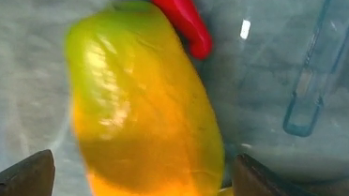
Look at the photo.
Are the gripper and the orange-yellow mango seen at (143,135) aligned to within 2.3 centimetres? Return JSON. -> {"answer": true}
